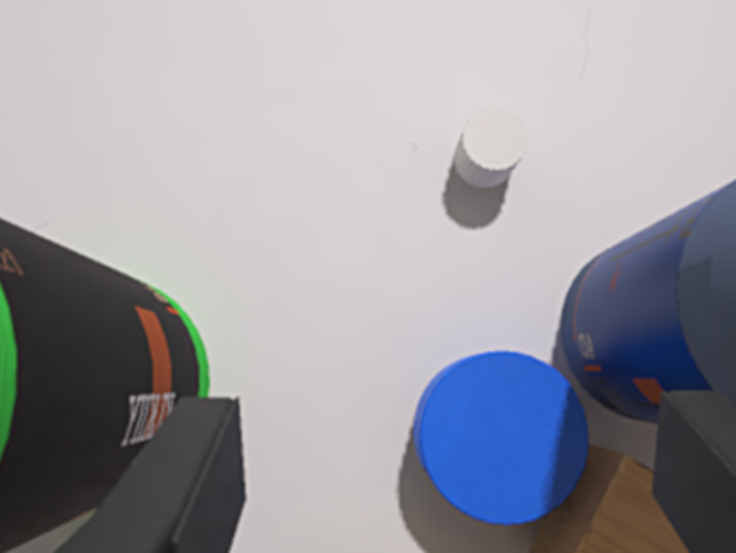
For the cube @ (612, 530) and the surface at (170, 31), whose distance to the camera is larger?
The surface at (170, 31) is deeper.
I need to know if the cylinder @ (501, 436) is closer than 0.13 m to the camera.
No
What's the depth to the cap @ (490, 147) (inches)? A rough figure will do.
It's roughly 9 in from the lens.
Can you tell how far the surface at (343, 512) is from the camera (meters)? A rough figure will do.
Around 0.23 m.
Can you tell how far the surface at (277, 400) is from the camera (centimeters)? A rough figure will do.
I'd estimate 23 cm.
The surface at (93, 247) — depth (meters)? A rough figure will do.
The surface at (93, 247) sits about 0.24 m away.
